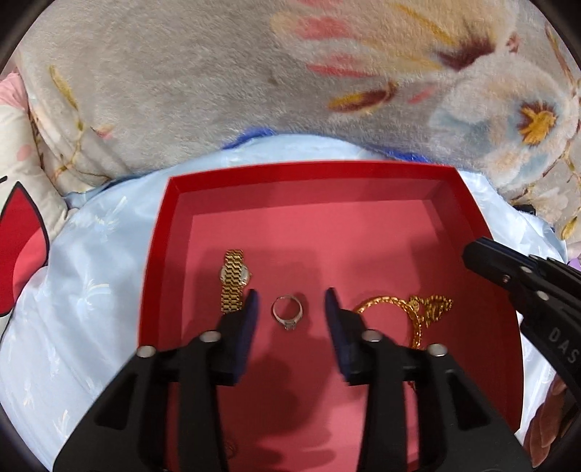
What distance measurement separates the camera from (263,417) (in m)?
0.108

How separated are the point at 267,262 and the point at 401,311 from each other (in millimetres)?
106

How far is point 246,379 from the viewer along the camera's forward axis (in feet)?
0.400

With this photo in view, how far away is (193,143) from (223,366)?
20.3cm

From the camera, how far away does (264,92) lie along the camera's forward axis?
15.0 cm

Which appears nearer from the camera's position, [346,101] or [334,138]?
[346,101]

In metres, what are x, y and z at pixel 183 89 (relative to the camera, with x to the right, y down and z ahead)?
(-0.088, -0.121, 0.139)

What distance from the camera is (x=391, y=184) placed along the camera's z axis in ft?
0.570

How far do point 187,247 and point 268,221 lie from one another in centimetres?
7.0

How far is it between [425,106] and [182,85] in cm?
20.0

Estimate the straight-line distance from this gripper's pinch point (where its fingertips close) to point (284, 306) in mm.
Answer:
21

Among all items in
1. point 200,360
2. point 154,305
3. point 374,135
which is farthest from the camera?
point 374,135

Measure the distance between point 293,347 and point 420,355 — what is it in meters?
0.087

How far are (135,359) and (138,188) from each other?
201 millimetres

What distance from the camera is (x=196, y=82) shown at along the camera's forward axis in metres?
0.136

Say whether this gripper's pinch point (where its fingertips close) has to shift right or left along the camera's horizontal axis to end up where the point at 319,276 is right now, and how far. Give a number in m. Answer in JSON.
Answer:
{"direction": "right", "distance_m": 0.021}

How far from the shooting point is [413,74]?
113 mm

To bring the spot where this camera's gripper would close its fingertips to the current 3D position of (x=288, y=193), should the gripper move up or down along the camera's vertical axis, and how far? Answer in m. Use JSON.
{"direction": "up", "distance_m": 0.069}

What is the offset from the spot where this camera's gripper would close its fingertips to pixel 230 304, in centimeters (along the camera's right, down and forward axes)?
(-4.0, 1.0, 0.9)

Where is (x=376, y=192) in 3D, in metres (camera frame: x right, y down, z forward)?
(0.073, -0.038, 0.180)

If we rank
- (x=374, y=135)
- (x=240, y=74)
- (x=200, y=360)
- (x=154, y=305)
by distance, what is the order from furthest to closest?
(x=374, y=135) > (x=240, y=74) > (x=154, y=305) > (x=200, y=360)

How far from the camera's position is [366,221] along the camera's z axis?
179 mm

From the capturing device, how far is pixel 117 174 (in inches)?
8.41

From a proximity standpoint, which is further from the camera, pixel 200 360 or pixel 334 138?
pixel 334 138

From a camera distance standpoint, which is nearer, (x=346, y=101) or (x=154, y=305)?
(x=154, y=305)

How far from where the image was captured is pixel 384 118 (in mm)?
158

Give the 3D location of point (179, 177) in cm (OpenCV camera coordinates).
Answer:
(-8.1, -4.3, 14.5)
